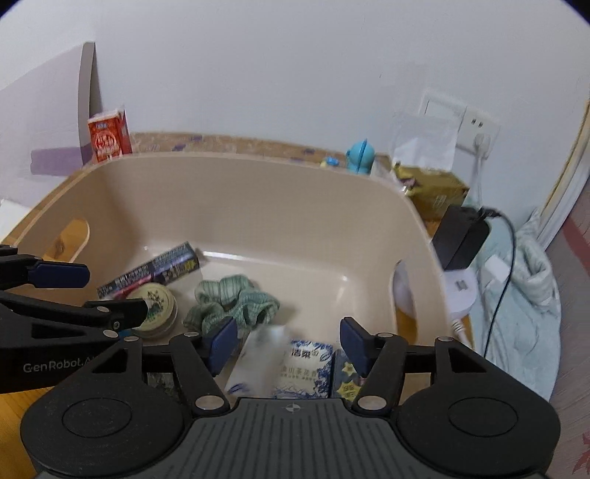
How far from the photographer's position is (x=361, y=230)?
0.251 metres

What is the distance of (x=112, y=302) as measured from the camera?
122mm

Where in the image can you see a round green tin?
(157,309)

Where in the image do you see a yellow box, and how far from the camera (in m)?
(435, 189), 0.349 m

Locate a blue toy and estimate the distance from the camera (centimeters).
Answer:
(361, 157), 42.0 centimeters

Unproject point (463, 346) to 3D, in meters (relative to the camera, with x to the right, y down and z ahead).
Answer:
(0.060, 0.031, 0.081)

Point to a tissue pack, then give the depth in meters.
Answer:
(304,370), 0.196 meters

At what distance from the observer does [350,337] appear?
113 millimetres

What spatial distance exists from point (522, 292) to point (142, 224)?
62.1cm

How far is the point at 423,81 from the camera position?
1.275 ft

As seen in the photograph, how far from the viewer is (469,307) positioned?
247 millimetres

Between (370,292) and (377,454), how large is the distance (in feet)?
0.708

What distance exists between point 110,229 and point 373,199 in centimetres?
27.3

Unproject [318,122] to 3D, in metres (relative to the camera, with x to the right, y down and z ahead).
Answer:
(0.049, -0.270, 0.499)

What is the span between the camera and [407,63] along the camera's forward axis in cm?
37.2

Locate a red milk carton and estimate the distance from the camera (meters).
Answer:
(109,138), 0.329 meters

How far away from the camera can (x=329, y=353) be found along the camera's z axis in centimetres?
21.1

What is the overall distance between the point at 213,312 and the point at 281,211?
0.111 m

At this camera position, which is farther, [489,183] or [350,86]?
[489,183]

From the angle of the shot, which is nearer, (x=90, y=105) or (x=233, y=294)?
(x=233, y=294)

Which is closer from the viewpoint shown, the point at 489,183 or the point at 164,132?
the point at 489,183

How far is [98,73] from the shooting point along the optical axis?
460 millimetres

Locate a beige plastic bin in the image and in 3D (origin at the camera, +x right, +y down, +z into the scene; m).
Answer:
(257, 172), at (-0.032, -0.075, 0.232)
